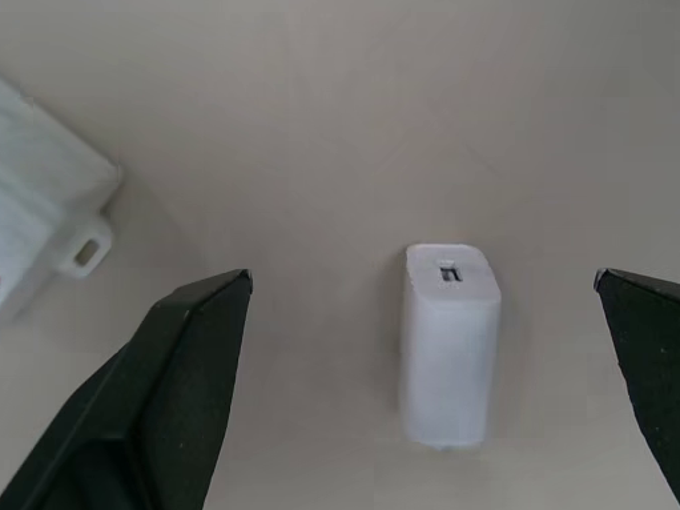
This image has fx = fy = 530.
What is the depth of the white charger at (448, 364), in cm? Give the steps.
True span ≈ 4.7 cm
Endpoints: (444, 448), (455, 243)
Span in pixels = √((455 − 444)² + (448 − 243)²) = 205 px
Distance from the camera = focal length × true span / span in pixels = 530 × 4.7 / 205 = 12.2 cm
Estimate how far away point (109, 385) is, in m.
0.063
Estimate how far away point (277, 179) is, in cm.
11.9
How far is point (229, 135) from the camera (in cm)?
11.5
